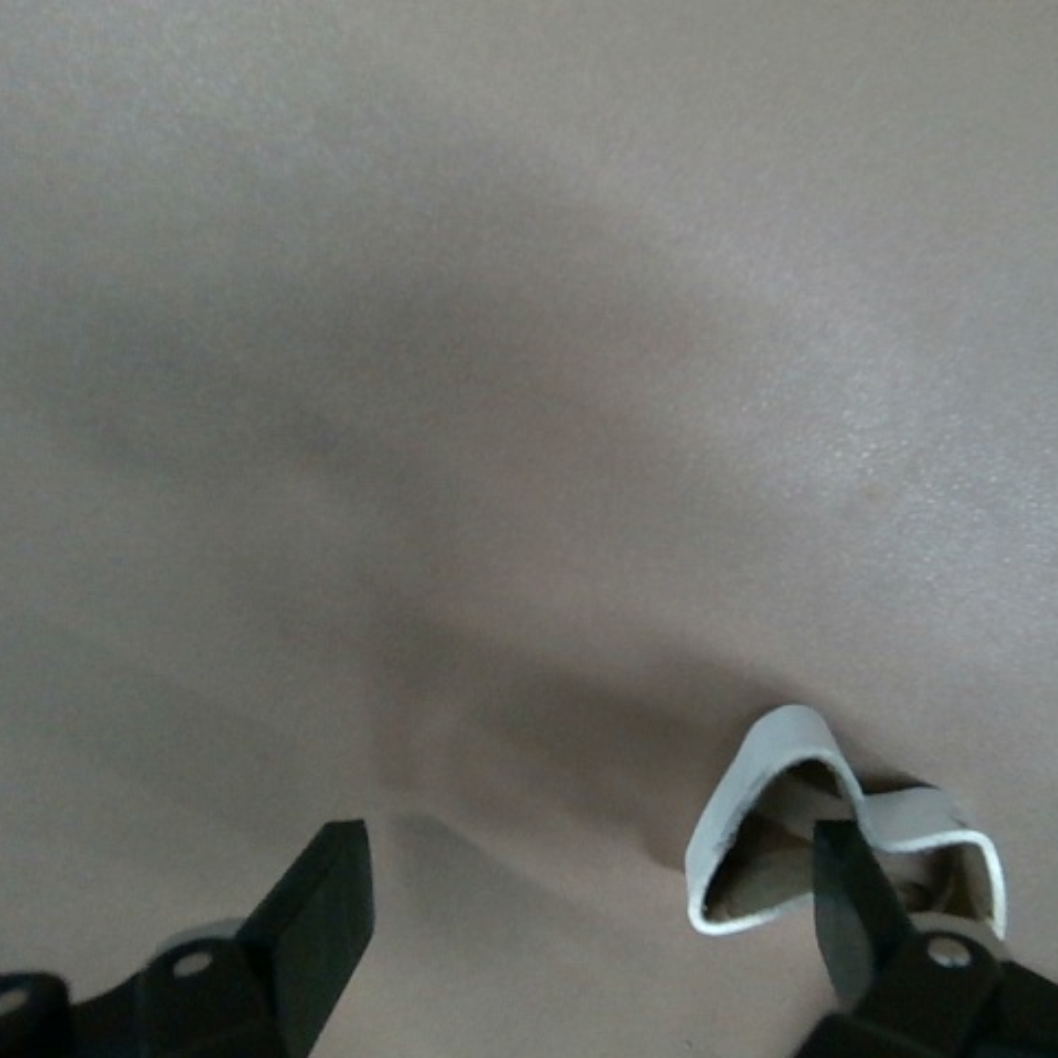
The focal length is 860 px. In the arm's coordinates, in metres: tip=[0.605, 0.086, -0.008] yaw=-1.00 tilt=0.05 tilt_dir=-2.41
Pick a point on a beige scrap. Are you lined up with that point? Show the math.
Beige scrap: at (785, 805)
Where the gripper would land: (590, 842)
Error right in the picture ≈ 0.036 m
Error up in the picture ≈ 0.010 m
Picture right, in the arm's axes = (cos(yaw), sin(yaw)) = (cos(-1.00), sin(-1.00)) = (0.540, -0.841)
Picture up, in the arm's axes = (-sin(yaw), cos(yaw)) = (0.841, 0.540)
Move = error right × picture right + error up × picture up = 0.036 × (0.540, -0.841) + 0.010 × (0.841, 0.540) = (0.028, -0.025) m
New position = tip + move = (0.605, 0.086) + (0.028, -0.025) = (0.633, 0.061) m
Distance to move = √(0.028² + (-0.025)²) = 0.038 m
Lined up (within 0.02 m)? 0.038 ≥ 0.02, so no
